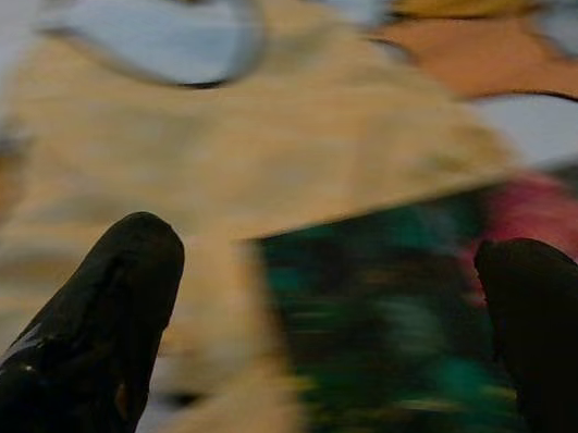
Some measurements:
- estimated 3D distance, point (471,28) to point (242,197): 9.6 in
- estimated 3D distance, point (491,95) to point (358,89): 3.5 in
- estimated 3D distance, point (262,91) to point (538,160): 6.3 in
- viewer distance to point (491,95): 10.9 in
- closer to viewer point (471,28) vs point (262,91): point (262,91)
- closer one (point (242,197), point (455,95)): point (242,197)
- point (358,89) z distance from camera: 10.2 in
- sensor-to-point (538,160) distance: 9.0 in
